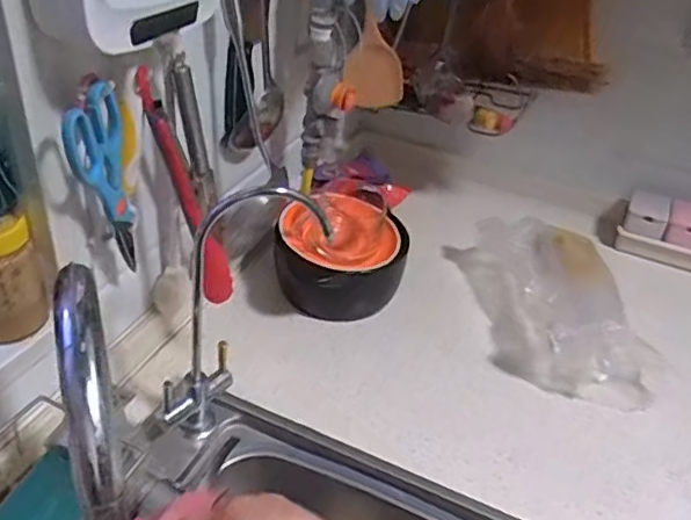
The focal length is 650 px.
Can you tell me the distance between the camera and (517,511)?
633mm

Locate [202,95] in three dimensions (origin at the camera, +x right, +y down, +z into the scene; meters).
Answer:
(-0.167, -0.191, 0.756)

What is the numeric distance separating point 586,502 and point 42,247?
0.58 metres

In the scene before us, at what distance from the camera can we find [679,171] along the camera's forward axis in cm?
104.2

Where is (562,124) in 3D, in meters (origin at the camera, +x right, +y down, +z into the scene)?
(0.344, -0.214, 1.027)

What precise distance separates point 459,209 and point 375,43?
338mm

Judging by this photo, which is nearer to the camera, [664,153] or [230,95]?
[230,95]

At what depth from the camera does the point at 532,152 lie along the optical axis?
1158 mm

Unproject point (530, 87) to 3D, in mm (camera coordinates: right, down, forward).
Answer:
(273, -254, 959)

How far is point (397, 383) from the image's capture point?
76.3cm

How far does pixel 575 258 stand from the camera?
911 mm

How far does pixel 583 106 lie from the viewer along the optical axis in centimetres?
94.9

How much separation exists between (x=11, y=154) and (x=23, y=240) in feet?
0.25

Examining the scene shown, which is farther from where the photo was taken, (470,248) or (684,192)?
(684,192)

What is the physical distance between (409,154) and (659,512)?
74.6 centimetres

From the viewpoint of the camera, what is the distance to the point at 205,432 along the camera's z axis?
0.69m

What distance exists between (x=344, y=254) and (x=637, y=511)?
1.440 feet

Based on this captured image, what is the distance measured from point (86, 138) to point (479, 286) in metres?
0.58

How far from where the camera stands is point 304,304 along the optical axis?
0.86 metres

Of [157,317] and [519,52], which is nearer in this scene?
[157,317]

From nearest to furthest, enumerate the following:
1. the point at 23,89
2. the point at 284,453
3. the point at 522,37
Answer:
the point at 23,89 < the point at 284,453 < the point at 522,37

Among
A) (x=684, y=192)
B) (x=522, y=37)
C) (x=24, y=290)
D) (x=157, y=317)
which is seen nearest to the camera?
(x=24, y=290)

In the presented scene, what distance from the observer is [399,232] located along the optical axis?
87.2 centimetres
